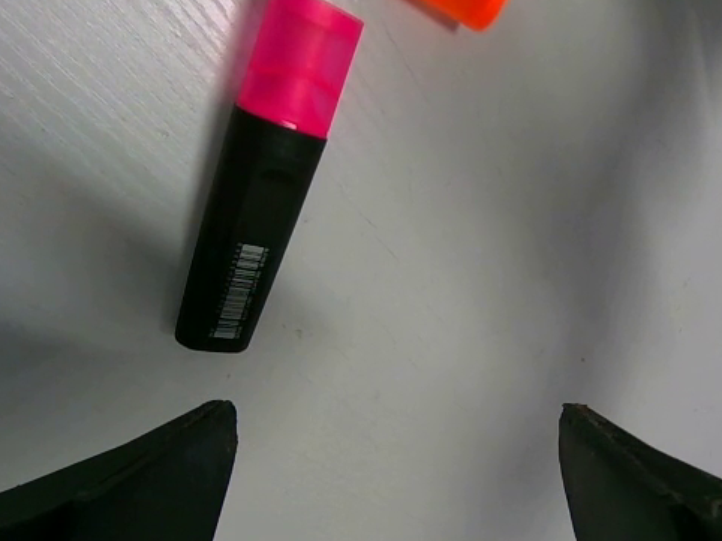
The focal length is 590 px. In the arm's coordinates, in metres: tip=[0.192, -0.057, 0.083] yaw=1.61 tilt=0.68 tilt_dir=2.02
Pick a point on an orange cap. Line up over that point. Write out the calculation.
Orange cap: at (481, 12)
Spot straight below the gripper: (270, 293)
Offset right in the picture ≈ 0.073 m
Offset up in the picture ≈ 0.079 m
Picture right, in the arm's axes = (cos(yaw), sin(yaw)) = (cos(1.61), sin(1.61)) = (-0.039, 0.999)
Picture up, in the arm's axes = (-sin(yaw), cos(yaw)) = (-0.999, -0.039)
Move = offset right * picture right + offset up * picture up = 0.073 * (-0.039, 0.999) + 0.079 * (-0.999, -0.039) = (-0.082, 0.070) m
Target = tip + move = (0.192, -0.057) + (-0.082, 0.070) = (0.110, 0.013) m
Distance to move = sqrt((-0.082)^2 + 0.070^2) = 0.108 m
Lined up to begin with (within 0.02 m)? 0.108 >= 0.02, so no
